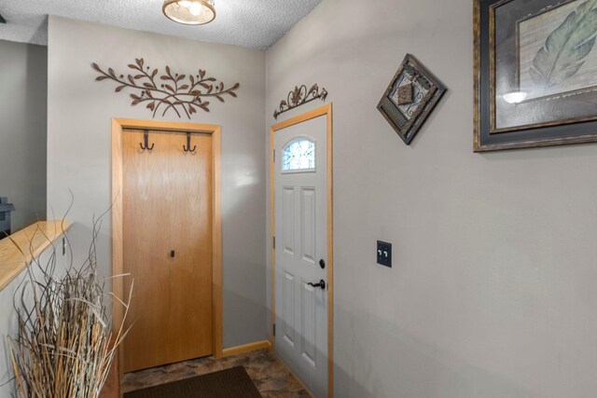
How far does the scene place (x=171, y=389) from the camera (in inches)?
104

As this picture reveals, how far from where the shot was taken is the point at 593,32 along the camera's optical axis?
1007 millimetres

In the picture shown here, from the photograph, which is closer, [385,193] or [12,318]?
[12,318]

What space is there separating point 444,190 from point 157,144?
2.28 meters

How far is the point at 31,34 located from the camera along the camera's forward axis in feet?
9.27

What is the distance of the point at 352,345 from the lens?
210 cm

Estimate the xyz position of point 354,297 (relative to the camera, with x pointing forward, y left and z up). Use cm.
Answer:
(209, -32, -57)

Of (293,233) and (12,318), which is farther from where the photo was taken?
(293,233)

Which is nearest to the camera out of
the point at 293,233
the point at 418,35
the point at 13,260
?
the point at 13,260

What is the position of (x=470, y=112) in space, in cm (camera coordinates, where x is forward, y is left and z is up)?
(139, -66, 33)

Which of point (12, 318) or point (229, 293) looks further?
point (229, 293)

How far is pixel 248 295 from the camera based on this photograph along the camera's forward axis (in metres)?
3.23

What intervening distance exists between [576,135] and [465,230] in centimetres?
51

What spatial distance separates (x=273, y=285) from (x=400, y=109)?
6.47 feet

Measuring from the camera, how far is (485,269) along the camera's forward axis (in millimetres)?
1343

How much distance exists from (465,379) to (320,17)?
7.24ft

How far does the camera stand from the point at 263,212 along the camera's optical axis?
3262mm

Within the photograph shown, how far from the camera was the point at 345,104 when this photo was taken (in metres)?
2.14

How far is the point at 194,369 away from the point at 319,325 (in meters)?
1.22

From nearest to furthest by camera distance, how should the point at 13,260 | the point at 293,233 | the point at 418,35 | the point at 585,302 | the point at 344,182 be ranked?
the point at 585,302
the point at 13,260
the point at 418,35
the point at 344,182
the point at 293,233

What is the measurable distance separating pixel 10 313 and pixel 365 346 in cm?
159

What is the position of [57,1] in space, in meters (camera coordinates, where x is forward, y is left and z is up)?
(2.37, 1.57, 1.29)

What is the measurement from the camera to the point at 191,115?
2.98 metres
